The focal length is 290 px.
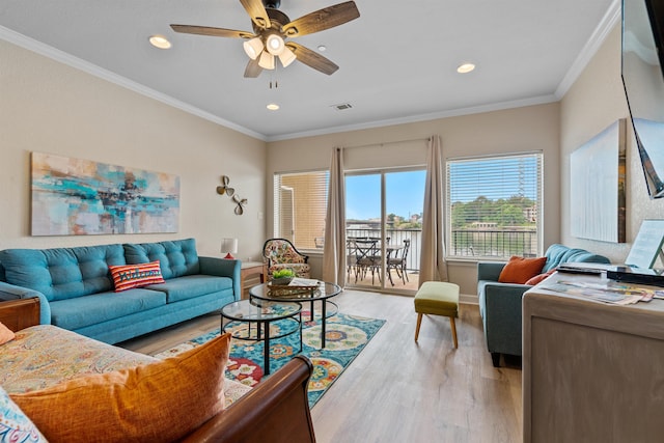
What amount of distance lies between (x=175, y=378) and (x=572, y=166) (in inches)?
157

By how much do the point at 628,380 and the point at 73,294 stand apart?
363 centimetres

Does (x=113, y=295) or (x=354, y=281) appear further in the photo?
(x=354, y=281)

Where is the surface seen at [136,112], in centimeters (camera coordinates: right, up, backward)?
(-234, 130, -349)

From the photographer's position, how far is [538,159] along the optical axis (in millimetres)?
3900

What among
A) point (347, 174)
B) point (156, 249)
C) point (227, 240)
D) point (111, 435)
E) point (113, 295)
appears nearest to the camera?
point (111, 435)

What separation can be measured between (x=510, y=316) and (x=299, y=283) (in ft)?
6.13

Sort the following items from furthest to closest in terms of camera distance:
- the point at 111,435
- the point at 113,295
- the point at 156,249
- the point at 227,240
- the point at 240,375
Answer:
1. the point at 227,240
2. the point at 156,249
3. the point at 113,295
4. the point at 240,375
5. the point at 111,435

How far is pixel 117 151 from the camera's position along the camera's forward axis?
3.32 m

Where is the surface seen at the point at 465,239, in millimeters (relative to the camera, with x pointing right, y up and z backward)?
(1960, -259, -4293)

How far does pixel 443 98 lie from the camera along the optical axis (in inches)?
150

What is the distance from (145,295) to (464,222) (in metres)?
4.06

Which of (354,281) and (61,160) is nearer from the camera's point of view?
(61,160)

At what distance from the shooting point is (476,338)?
2.88 m

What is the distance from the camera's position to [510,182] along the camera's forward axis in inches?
159

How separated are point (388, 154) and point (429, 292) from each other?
2.55 m

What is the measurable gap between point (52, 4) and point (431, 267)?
15.4 ft

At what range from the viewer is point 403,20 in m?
2.34

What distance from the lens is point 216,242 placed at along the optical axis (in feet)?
14.9

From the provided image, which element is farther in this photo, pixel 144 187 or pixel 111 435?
pixel 144 187

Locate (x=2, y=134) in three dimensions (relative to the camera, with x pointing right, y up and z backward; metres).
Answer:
(-2.82, 0.75, -2.50)

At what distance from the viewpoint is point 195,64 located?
119 inches

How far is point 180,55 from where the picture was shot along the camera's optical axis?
2.83 meters
